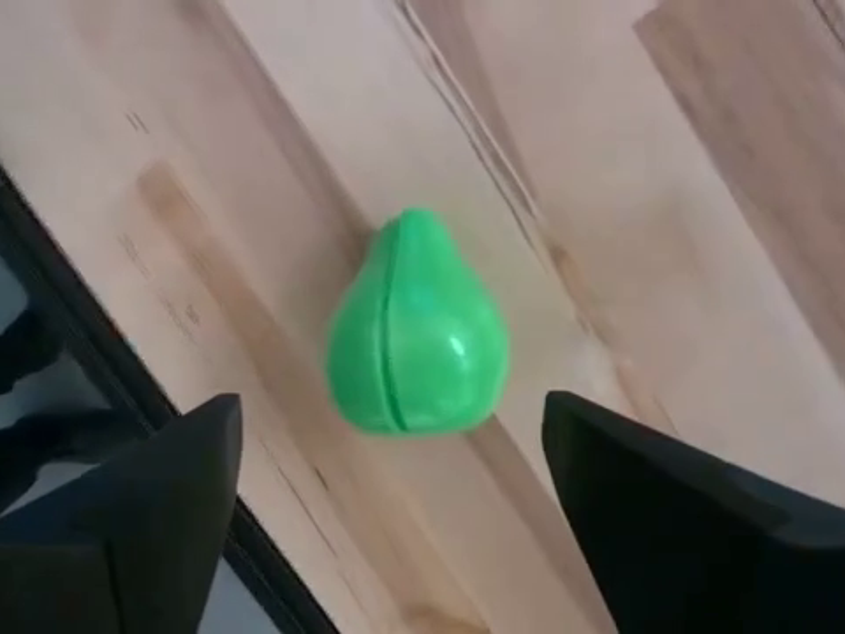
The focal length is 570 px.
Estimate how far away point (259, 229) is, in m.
0.182
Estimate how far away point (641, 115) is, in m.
0.155
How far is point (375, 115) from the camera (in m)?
0.168
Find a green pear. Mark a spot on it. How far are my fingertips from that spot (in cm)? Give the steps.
Where the fingertips would meet: pixel (398, 417), depth ≈ 10.9 cm
Green pear: pixel (418, 330), depth ≈ 13.1 cm
Forward = object depth − fingertip depth = 13.1 − 10.9 = 2.2 cm
Right of the fingertips ≈ 0.7 cm
Down from the fingertips ≈ -1.6 cm
Straight-line distance = √(forward² + right² + down²) = √(2.2² + 0.7² + (-1.6)²) = 2.8 cm
